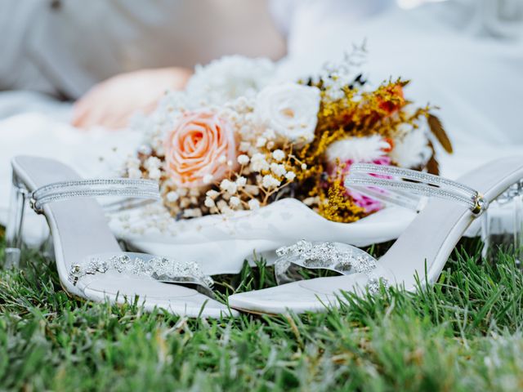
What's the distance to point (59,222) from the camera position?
69.2 centimeters
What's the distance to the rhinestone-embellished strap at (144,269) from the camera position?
62.8 centimeters
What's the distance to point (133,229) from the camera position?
70.9 centimeters
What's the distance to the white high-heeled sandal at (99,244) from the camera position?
68.8 centimeters
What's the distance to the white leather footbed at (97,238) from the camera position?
69.6 centimeters
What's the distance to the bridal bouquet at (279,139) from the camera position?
70.8 centimeters
